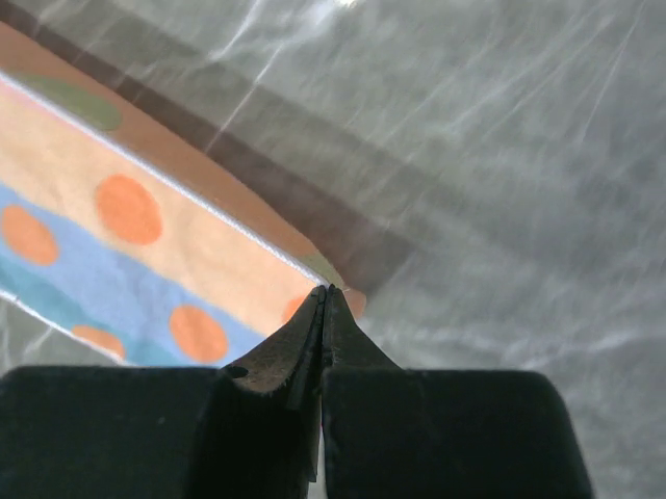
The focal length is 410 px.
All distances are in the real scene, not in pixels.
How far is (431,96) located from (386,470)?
0.602ft

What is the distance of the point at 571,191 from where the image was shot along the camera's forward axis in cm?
19.1

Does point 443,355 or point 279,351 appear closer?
point 279,351

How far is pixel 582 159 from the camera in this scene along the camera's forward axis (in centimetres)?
18.4

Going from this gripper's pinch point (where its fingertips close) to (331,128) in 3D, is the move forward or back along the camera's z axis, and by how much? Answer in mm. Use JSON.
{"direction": "forward", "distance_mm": 54}

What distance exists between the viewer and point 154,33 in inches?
7.97

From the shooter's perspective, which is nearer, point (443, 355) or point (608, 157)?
point (608, 157)

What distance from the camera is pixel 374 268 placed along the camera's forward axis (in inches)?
9.09

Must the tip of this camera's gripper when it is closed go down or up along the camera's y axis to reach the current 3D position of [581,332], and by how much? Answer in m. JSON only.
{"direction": "down", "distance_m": 0.028}

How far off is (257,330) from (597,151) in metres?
0.210

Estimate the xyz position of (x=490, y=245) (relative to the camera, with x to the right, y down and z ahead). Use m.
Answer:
(0.077, -0.001, 0.210)

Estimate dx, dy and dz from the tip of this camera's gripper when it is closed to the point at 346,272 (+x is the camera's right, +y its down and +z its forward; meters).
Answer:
(0.008, -0.004, 0.087)

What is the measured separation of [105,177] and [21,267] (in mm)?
118

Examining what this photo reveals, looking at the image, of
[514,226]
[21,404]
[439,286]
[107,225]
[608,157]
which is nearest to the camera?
[21,404]

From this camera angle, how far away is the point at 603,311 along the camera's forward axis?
212mm

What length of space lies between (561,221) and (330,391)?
19.9 centimetres

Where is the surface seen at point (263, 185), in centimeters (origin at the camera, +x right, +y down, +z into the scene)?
(-4.2, -3.4, 22.4)

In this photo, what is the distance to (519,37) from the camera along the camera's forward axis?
17.0cm

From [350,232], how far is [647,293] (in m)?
0.154

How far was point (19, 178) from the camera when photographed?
0.843 ft

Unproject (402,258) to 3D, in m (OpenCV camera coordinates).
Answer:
(0.033, 0.006, 0.224)

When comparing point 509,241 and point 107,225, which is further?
point 107,225

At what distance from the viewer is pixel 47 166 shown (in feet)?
0.812

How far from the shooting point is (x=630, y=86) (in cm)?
16.9

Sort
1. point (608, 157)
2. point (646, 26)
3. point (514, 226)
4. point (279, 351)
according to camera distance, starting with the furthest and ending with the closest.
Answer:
point (514, 226), point (608, 157), point (646, 26), point (279, 351)

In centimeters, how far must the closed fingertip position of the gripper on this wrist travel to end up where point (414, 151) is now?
9.2

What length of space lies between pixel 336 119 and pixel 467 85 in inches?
2.46
